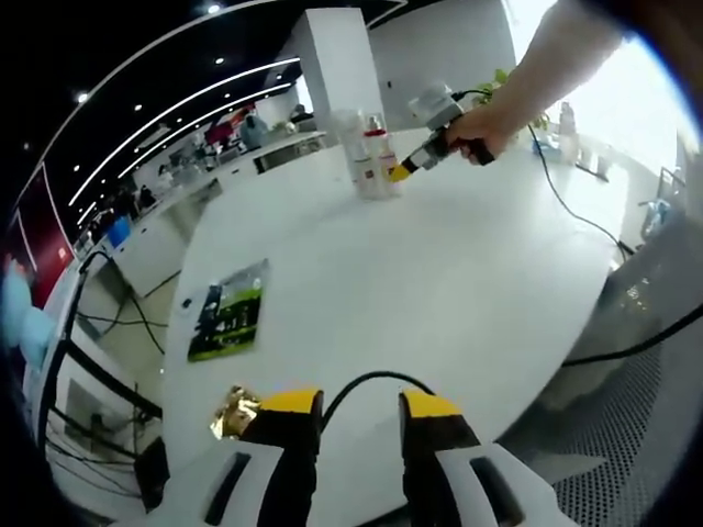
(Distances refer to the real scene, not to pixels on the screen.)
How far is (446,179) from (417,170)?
0.094 metres

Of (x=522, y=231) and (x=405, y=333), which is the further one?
(x=522, y=231)

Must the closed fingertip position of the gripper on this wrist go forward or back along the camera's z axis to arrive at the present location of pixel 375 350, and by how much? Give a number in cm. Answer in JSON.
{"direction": "forward", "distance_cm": 7.6}

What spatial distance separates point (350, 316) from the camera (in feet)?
0.763

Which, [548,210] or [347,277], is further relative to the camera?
[548,210]

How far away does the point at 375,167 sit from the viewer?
1.271 feet

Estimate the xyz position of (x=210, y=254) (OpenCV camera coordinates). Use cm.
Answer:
(-32.7, -6.9, 41.9)

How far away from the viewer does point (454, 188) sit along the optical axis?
0.409m

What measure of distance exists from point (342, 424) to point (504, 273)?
0.228 meters

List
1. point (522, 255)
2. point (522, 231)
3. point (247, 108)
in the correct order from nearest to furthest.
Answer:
point (522, 255)
point (522, 231)
point (247, 108)

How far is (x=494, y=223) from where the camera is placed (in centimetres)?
30.3

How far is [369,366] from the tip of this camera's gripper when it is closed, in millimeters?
69

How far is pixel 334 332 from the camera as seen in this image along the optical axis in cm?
22.3

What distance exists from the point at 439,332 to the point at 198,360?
10.93 inches

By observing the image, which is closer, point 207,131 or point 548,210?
point 548,210

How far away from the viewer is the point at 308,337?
0.224m

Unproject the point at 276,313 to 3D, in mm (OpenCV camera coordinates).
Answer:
(-100, 31, 256)

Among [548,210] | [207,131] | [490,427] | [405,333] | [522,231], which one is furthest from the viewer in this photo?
[207,131]

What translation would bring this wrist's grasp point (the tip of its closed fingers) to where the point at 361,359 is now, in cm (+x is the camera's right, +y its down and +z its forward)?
(0.2, 1.3, 7.2)

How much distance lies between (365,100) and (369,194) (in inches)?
101.18

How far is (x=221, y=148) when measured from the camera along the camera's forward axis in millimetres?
3399

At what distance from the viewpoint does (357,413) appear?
16.2 centimetres

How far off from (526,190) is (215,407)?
2.056 feet

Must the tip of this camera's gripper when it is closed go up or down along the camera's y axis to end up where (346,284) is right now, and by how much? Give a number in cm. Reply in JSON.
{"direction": "up", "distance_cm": 5.2}

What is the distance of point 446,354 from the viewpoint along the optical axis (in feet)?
0.600

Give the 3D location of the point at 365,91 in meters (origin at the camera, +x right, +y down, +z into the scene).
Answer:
(0.029, -2.247, 1.982)

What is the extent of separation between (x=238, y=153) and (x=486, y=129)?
14.167 feet
